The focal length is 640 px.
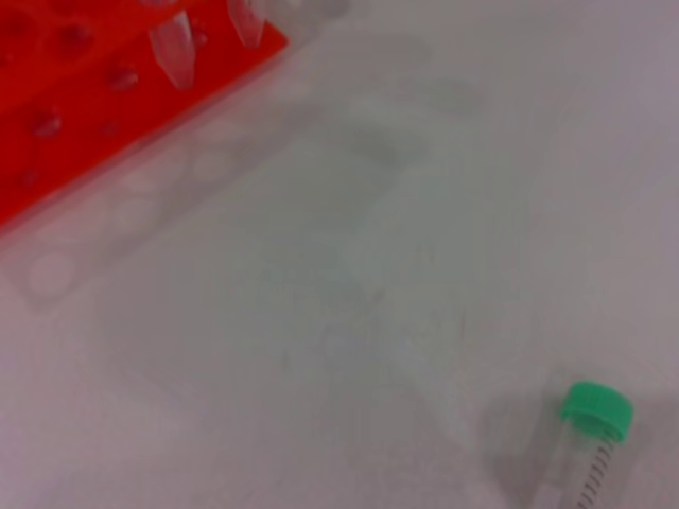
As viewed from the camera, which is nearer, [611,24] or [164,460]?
[164,460]

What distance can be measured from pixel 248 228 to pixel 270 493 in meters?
0.103

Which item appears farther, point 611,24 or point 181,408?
point 611,24

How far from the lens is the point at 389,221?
0.876 ft

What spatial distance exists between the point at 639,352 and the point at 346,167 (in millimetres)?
138

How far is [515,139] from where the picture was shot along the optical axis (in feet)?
0.948

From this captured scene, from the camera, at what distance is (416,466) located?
0.725ft

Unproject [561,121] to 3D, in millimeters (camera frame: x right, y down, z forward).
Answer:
(98, -61, 295)

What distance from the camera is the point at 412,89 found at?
299 mm

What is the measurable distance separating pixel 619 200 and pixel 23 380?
0.245 meters

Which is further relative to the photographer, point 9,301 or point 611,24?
point 611,24

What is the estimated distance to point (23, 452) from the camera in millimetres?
217

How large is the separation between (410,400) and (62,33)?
0.555 ft

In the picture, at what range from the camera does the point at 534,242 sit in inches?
10.45

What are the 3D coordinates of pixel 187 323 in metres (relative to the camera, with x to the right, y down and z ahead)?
(-0.060, 0.026, 0.242)

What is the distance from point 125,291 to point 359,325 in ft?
0.296

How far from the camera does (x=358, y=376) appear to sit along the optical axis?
0.772 feet

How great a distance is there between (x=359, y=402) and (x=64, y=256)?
0.418 ft

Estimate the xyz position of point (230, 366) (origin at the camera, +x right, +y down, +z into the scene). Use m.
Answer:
(-0.042, 0.040, 0.235)

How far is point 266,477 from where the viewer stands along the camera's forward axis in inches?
8.55

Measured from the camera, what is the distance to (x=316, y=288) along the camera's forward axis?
0.251m
